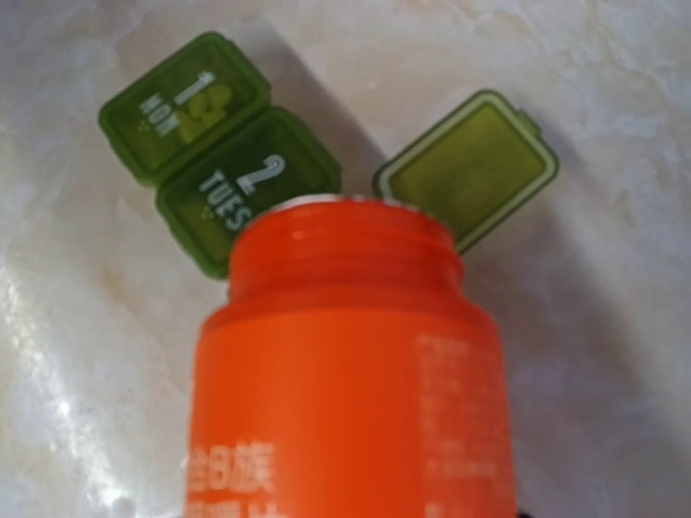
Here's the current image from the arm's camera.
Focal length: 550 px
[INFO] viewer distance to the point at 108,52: 16.5 centimetres
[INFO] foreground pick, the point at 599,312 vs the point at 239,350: the point at 239,350
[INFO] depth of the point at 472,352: 7.4 centimetres
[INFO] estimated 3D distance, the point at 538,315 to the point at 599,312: 1.8 centimetres
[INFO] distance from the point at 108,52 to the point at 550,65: 14.1 centimetres
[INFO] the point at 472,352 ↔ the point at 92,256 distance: 12.1 centimetres
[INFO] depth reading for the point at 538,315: 14.6 centimetres
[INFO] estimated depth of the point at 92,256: 15.3 centimetres
